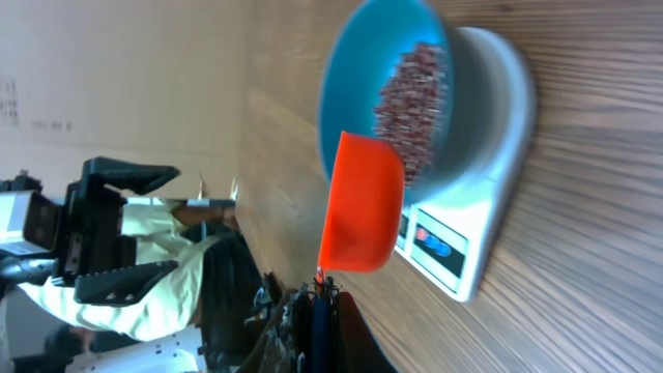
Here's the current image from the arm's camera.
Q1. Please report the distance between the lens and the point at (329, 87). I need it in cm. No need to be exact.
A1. It's roughly 32 cm from the lens.

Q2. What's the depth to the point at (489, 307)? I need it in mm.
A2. Looks like 276 mm.

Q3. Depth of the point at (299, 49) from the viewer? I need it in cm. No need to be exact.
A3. 65 cm.

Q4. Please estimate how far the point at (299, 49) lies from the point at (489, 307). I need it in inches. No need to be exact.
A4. Somewhere around 22 in.

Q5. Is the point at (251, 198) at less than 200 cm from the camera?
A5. yes

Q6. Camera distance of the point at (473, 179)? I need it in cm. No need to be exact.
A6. 26 cm from the camera.

